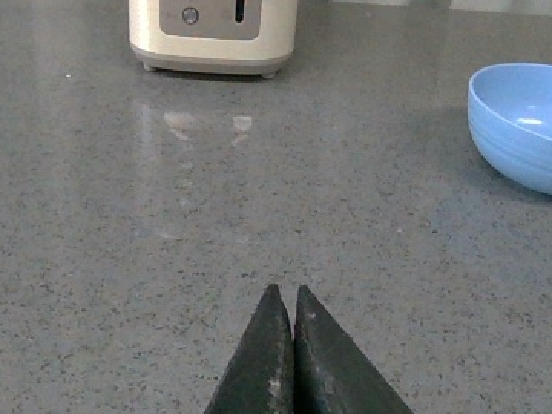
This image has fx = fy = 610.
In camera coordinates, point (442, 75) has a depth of 600 millimeters.
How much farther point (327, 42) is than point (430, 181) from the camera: 228 millimeters.
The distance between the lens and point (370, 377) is 79 millimeters.
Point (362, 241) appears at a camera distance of 367 millimeters.
